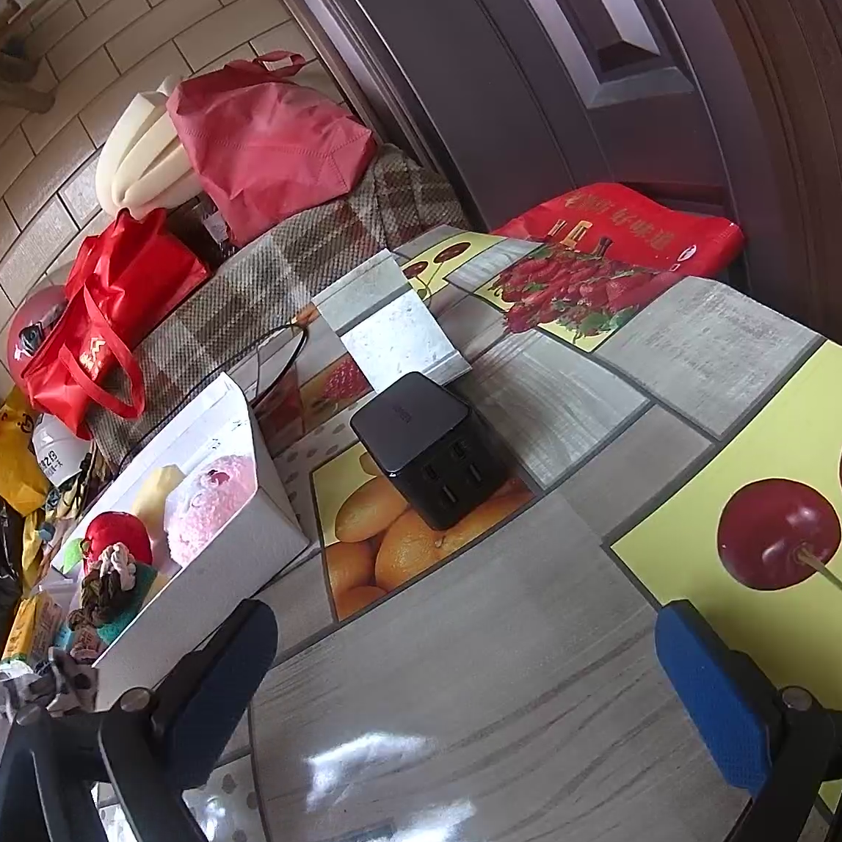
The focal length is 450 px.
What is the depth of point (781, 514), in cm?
11.2
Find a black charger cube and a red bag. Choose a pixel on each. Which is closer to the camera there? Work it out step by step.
Black charger cube: at (424, 435), depth: about 16.8 cm
Red bag: at (273, 150), depth: about 47.2 cm
Compare the depths: 16.8 < 47.2
Closer: black charger cube
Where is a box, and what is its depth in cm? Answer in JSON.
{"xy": [260, 538], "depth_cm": 19.9}
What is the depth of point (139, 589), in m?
0.207
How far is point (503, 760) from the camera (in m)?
0.108
